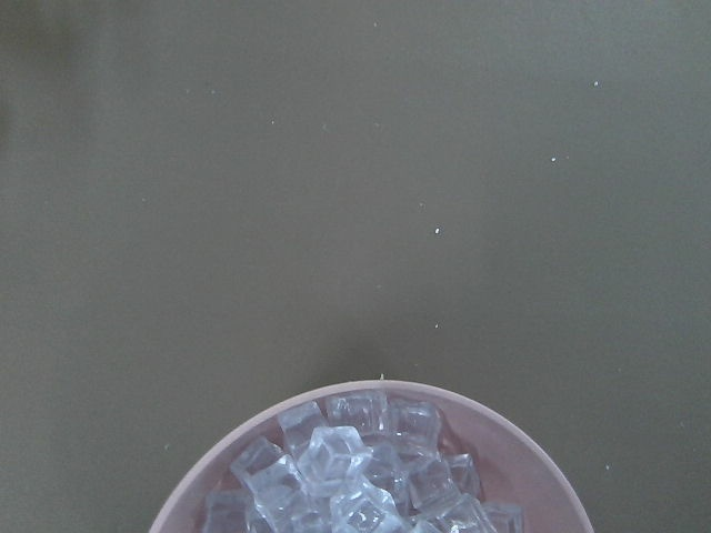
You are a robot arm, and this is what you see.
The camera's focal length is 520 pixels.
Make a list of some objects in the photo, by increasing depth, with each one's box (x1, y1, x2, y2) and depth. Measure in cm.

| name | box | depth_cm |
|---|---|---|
| clear plastic cube | [298, 426, 371, 497] | 22.3 |
| clear plastic cube | [331, 477, 411, 533] | 22.7 |
| clear plastic cube | [254, 485, 311, 533] | 23.0 |
| clear plastic cube | [278, 401, 328, 459] | 23.3 |
| clear plastic cube | [326, 390, 389, 440] | 23.6 |
| clear plastic cube | [364, 442, 410, 514] | 24.4 |
| clear plastic cube | [201, 489, 253, 533] | 24.6 |
| clear plastic cube | [408, 456, 460, 513] | 24.9 |
| clear plastic cube | [230, 436, 283, 486] | 25.0 |
| pink bowl | [150, 381, 593, 533] | 25.1 |
| clear plastic cube | [388, 399, 441, 453] | 25.2 |
| clear plastic cube | [443, 453, 481, 499] | 27.2 |

